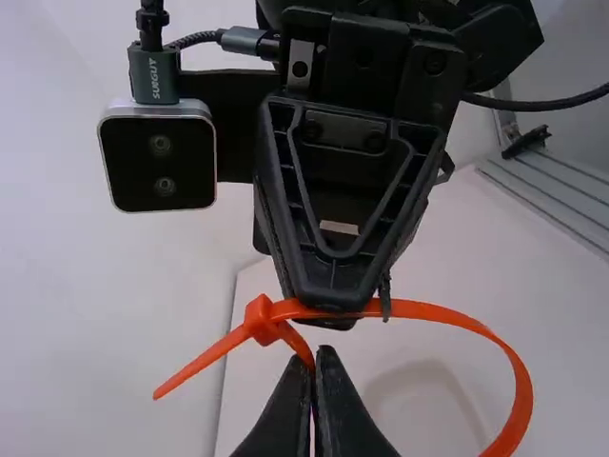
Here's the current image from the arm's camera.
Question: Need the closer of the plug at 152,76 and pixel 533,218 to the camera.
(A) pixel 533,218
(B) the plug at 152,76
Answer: (B) the plug at 152,76

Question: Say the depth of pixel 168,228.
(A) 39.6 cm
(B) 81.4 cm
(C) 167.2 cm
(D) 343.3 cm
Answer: (B) 81.4 cm

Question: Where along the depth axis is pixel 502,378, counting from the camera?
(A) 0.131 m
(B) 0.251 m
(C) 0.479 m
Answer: (C) 0.479 m

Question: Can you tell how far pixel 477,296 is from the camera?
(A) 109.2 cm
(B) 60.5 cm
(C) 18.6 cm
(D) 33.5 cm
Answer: (B) 60.5 cm

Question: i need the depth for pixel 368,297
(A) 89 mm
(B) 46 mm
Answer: (A) 89 mm

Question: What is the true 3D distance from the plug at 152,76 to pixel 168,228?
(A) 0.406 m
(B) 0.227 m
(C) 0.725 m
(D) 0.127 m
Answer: (C) 0.725 m

